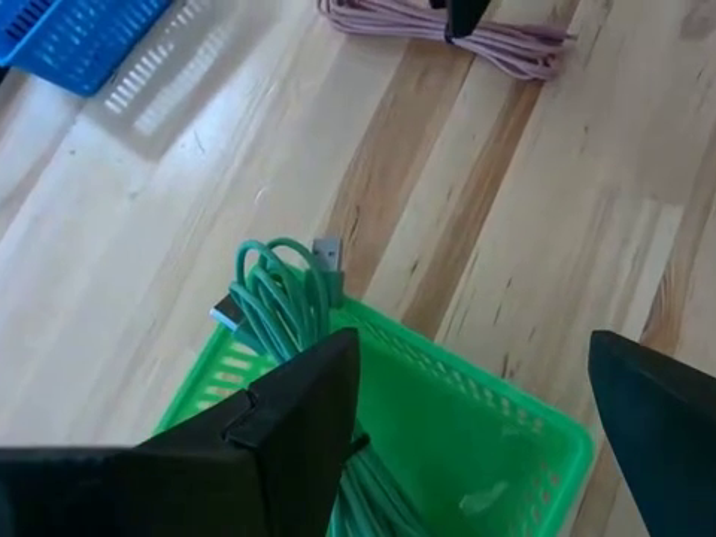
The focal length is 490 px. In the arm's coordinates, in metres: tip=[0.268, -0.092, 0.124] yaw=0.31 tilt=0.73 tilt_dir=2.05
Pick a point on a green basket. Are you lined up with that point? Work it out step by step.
Green basket: pixel (487, 446)
Spot straight below the gripper: (486, 394)
Error right in the picture ≈ -0.003 m
Error up in the picture ≈ -0.017 m
Picture right, in the arm's axes = (cos(yaw), sin(yaw)) = (cos(0.31), sin(0.31)) = (0.952, 0.305)
Picture up, in the arm's axes = (-sin(yaw), cos(yaw)) = (-0.305, 0.952)
Move = error right · picture right + error up · picture up = -0.003 · (0.952, 0.305) + (-0.017) · (-0.305, 0.952) = (0.002, -0.017) m
New position = tip + move = (0.268, -0.092) + (0.002, -0.017) = (0.270, -0.109) m
Distance to move = √(0.002² + (-0.017)²) = 0.017 m
Lined up (within 0.02 m)? 0.017 < 0.02, so yes
